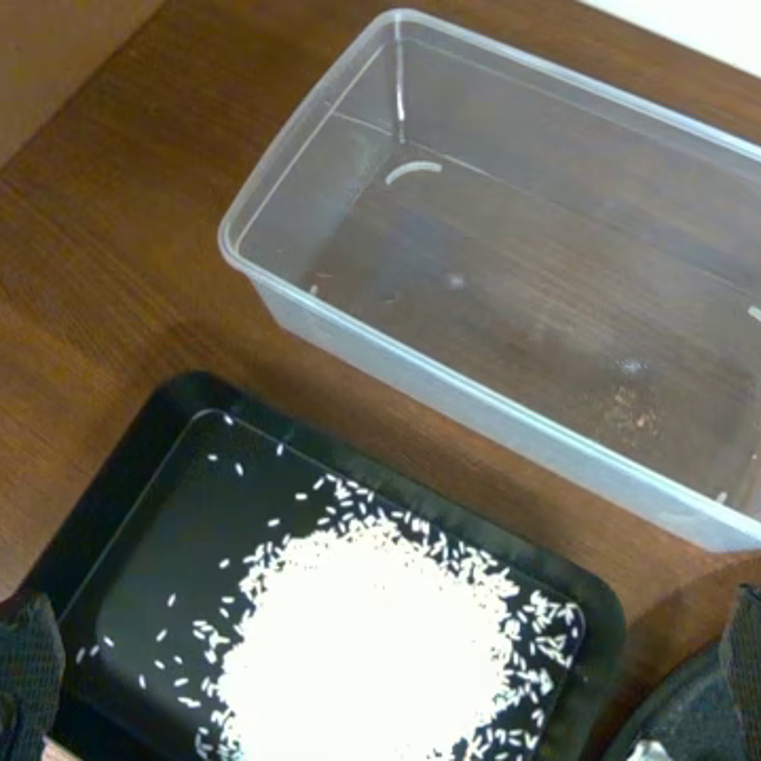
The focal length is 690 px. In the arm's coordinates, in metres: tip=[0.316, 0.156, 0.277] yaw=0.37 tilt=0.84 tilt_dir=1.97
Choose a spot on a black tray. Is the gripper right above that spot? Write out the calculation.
Black tray: pixel (172, 514)
Going straight down, the gripper lands at: (410, 649)
Error right in the picture ≈ -0.135 m
Error up in the picture ≈ 0.070 m
Picture right, in the arm's axes = (cos(yaw), sin(yaw)) = (cos(0.37), sin(0.37)) = (0.932, 0.362)
Picture up, in the arm's axes = (-sin(yaw), cos(yaw)) = (-0.362, 0.932)
Move = error right × picture right + error up × picture up = -0.135 × (0.932, 0.362) + 0.070 × (-0.362, 0.932) = (-0.151, 0.016) m
Goal = tip + move = (0.316, 0.156) + (-0.151, 0.016) = (0.165, 0.172) m
Length of the move = √((-0.151)² + 0.016²) = 0.152 m
Lined up (within 0.02 m)? 0.152 ≥ 0.02, so no
